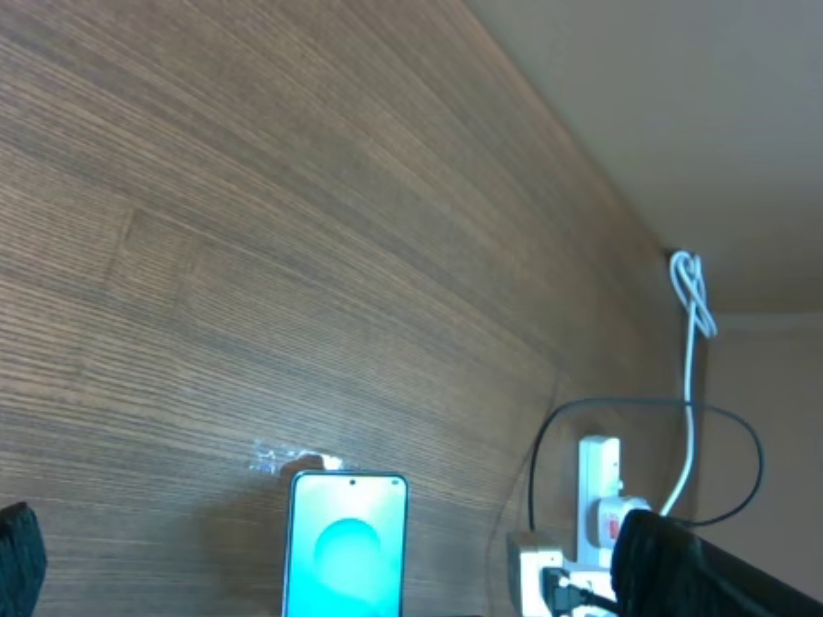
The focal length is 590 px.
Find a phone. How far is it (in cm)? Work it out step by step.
Position in the image: (346, 506)
Edge pixels: (286, 561), (403, 568)
Apparent size = √((403 - 286)² + (568 - 561)²) = 117 px
Real size ≈ 7.0 cm
Distance = focal length · real size / apparent size = 590 · 7.0 / 117 = 35.3 cm
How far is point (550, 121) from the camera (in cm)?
57.8
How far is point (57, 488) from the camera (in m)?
0.25
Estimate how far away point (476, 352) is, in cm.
47.7
